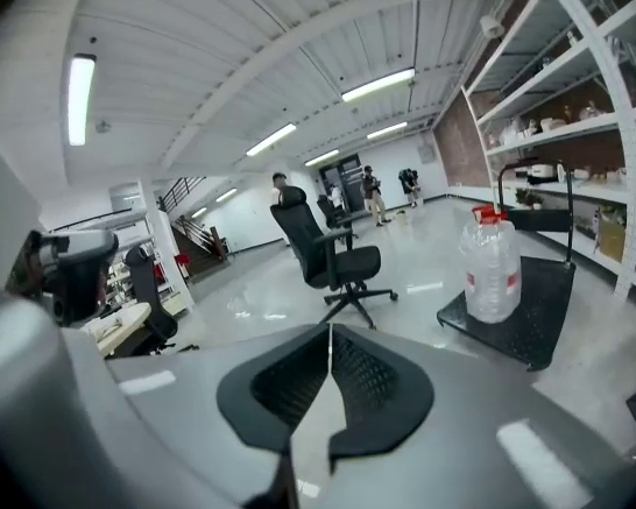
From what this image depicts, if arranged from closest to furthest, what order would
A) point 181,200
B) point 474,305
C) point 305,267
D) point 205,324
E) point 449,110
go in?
point 474,305, point 305,267, point 205,324, point 449,110, point 181,200

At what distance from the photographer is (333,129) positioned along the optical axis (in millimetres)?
3954

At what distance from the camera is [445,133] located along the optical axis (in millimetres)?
3416

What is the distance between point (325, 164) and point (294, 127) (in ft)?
8.208

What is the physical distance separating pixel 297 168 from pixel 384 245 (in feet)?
12.013

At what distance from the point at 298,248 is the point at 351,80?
303.5 centimetres

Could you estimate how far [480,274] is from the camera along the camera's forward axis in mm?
582

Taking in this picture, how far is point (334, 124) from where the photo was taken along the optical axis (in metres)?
3.618

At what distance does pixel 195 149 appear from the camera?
2.820 meters

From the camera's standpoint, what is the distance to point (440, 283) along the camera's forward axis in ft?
4.191

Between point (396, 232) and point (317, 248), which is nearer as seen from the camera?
point (317, 248)

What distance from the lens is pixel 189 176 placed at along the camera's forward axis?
3.271 meters

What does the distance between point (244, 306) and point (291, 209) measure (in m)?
1.704

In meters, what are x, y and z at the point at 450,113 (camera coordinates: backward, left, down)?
(-2.761, -3.143, -3.385)

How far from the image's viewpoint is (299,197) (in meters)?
1.362

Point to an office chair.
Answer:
(332, 252)

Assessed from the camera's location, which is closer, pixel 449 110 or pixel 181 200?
pixel 449 110

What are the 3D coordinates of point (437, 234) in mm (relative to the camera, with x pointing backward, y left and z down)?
(-2310, -1812, -280)
